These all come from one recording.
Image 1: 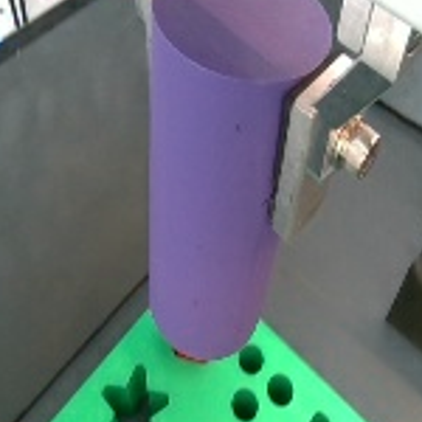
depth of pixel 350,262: 19.3 in.
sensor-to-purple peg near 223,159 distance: 5.4 in.
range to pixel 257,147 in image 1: 5.4 in.
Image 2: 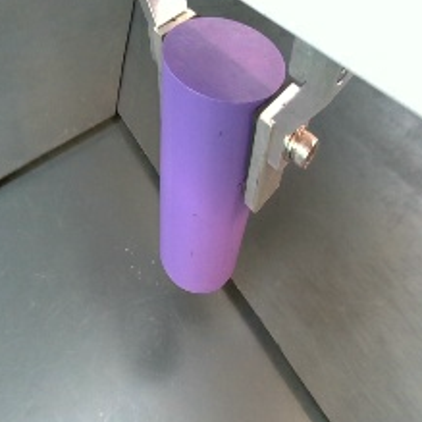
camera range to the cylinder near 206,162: 5.0 in.
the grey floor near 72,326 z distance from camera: 8.7 in.
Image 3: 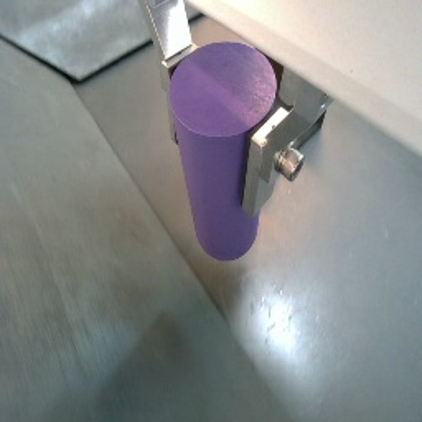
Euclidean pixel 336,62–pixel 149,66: 15.8 in.
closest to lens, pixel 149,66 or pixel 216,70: Pixel 216,70.
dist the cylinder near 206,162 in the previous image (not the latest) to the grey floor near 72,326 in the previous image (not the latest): 6.3 in.
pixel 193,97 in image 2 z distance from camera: 4.4 in.
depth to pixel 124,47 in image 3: 16.7 in.
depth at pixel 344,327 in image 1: 17.7 in.
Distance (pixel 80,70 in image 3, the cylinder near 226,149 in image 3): 15.0 in.
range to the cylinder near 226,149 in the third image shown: 4.5 in.
